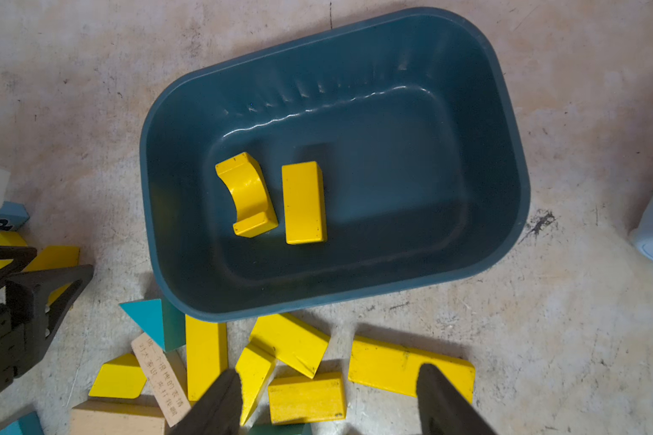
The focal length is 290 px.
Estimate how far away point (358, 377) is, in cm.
21.9
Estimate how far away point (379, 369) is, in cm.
21.7
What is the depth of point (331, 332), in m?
0.239
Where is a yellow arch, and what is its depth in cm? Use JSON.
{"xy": [246, 194], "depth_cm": 23.6}
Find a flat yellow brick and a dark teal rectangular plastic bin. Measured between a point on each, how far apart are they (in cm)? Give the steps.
Flat yellow brick: pixel (303, 204), depth ≈ 21.9 cm
Dark teal rectangular plastic bin: pixel (401, 177), depth ≈ 23.8 cm
Offset across the image ≈ 8.3 cm
Depth offset = 23.8 − 21.9 = 1.9 cm
Straight-line distance = √(offset across the image² + depth offset²) = √(8.3² + 1.9²) = 8.5 cm
